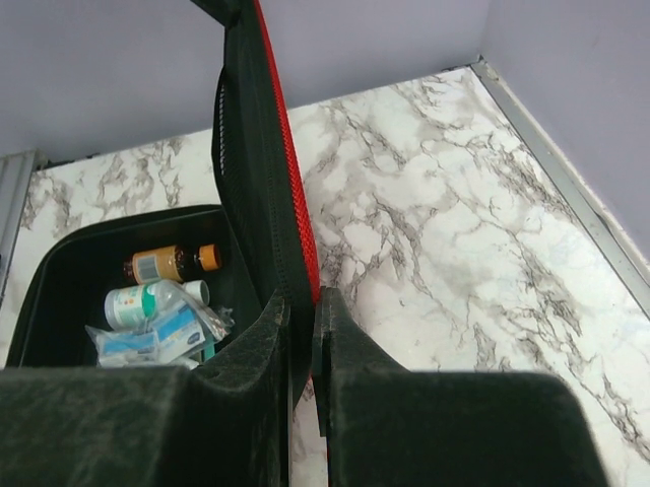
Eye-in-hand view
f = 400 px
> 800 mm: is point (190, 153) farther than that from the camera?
No.
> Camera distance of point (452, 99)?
594 mm.
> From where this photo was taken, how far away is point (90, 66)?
550 mm.
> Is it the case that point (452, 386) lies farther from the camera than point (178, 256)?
No.
